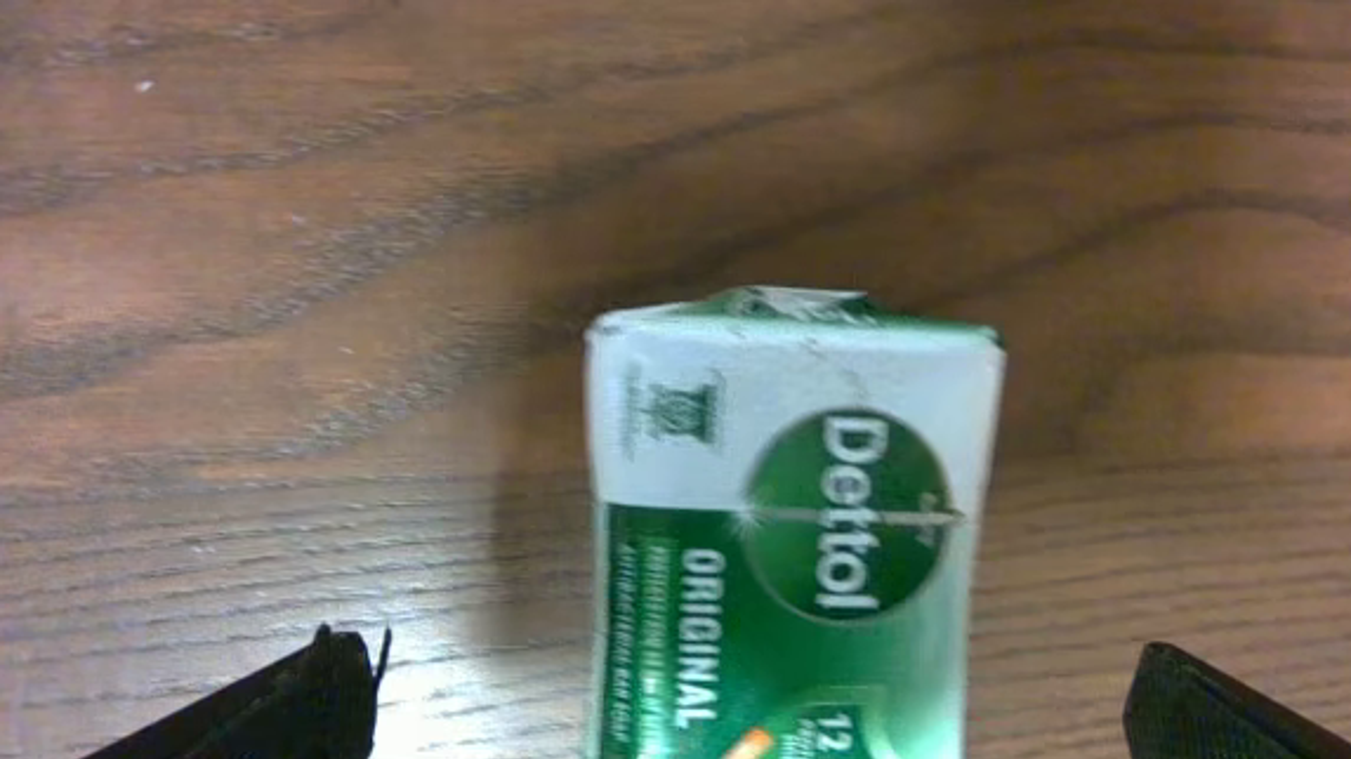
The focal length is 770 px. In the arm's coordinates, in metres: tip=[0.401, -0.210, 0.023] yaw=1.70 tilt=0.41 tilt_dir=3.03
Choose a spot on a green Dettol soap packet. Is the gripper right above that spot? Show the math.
Green Dettol soap packet: at (791, 588)
Spot straight below the gripper: (744, 696)
Error right in the picture ≈ 0.005 m
Error up in the picture ≈ 0.013 m
Picture right, in the arm's axes = (cos(yaw), sin(yaw)) = (cos(1.70), sin(1.70)) = (-0.129, 0.992)
Picture up, in the arm's axes = (-sin(yaw), cos(yaw)) = (-0.992, -0.129)
Move = error right * picture right + error up * picture up = 0.005 * (-0.129, 0.992) + 0.013 * (-0.992, -0.129) = (-0.014, 0.003) m
Target = tip + move = (0.401, -0.210) + (-0.014, 0.003) = (0.387, -0.207) m
Distance to move = sqrt((-0.014)^2 + 0.003^2) = 0.014 m
Lined up (within 0.02 m)? 0.014 < 0.02, so yes
